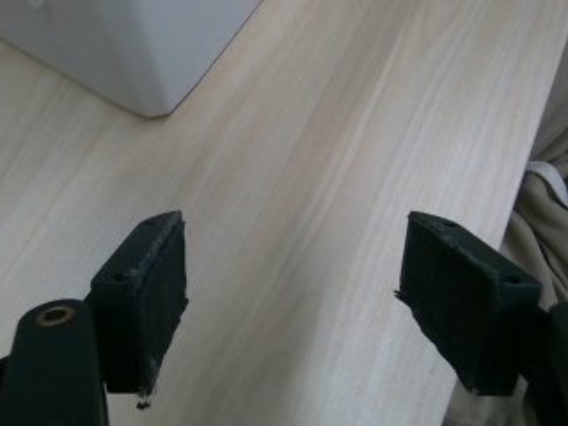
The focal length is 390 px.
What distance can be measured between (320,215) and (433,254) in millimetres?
91

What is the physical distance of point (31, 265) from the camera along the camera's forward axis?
6.29 inches

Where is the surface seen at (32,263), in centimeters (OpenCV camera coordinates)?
(-10.9, 2.2, 16.0)

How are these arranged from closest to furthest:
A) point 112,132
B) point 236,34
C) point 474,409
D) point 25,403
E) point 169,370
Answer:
point 25,403
point 169,370
point 112,132
point 236,34
point 474,409

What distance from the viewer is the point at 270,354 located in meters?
0.161

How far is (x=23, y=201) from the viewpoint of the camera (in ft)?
0.546

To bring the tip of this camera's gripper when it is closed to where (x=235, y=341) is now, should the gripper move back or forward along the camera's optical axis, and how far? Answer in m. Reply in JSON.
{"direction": "forward", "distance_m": 0.047}

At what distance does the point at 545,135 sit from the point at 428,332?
0.967ft

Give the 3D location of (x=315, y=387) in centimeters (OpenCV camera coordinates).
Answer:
(1.3, 7.2, 15.9)

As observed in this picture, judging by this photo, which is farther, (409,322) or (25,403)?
(409,322)

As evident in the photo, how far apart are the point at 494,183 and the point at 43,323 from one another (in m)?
0.196

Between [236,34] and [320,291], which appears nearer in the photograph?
[320,291]

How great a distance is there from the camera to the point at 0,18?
0.525 feet

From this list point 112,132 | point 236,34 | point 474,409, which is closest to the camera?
point 112,132

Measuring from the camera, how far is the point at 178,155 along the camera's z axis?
18.0cm

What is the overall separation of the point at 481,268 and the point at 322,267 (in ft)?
0.330

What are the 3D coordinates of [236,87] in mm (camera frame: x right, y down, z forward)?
(-24, -63, 193)

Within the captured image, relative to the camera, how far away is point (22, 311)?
0.154 m

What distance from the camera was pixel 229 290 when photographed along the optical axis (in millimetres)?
166

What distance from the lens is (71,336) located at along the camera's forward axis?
2.35 inches

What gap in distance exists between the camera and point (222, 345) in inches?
6.29

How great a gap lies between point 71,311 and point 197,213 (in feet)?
0.358

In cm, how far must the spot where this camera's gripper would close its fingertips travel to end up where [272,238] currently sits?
6.1

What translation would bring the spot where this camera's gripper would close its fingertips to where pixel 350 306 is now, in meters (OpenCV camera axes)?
(0.026, 0.033, 0.056)

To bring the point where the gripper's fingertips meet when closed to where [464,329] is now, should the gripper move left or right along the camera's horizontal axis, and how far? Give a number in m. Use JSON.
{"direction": "right", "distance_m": 0.033}

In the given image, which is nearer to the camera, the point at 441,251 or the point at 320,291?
the point at 441,251

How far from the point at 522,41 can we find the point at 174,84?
19.2cm
